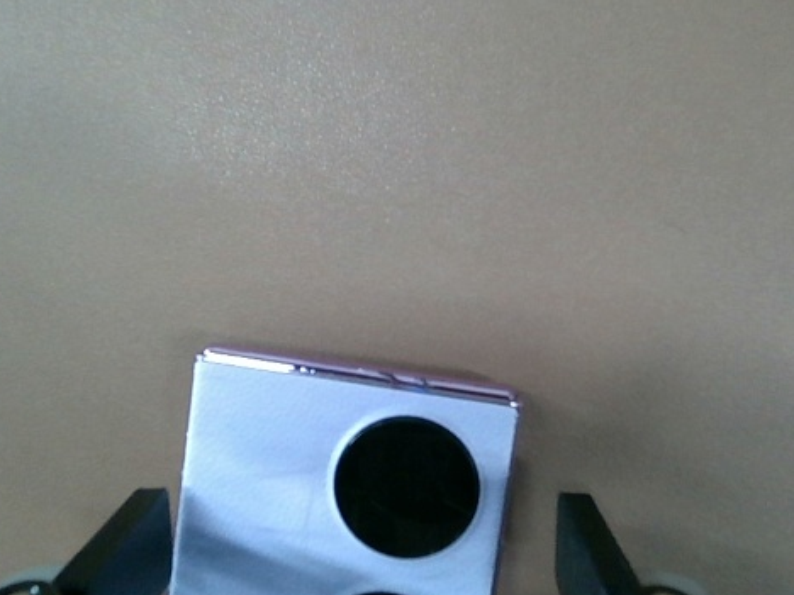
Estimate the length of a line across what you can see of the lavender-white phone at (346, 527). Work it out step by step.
Actual size ≈ 7.2 cm
Edges: (180, 508), (499, 545)
Apparent size = √((499 - 180)² + (545 - 508)²) = 321 px
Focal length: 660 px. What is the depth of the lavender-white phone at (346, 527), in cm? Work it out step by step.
Distance = focal length · actual size / apparent size = 660 · 7.2 / 321 = 14.8 cm
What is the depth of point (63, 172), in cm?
16.6
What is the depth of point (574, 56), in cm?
15.8
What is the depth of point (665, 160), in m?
0.16
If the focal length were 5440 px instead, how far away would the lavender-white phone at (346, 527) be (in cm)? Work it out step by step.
Distance = focal length · actual size / apparent size = 5440 · 7.2 / 321 = 122.0 cm
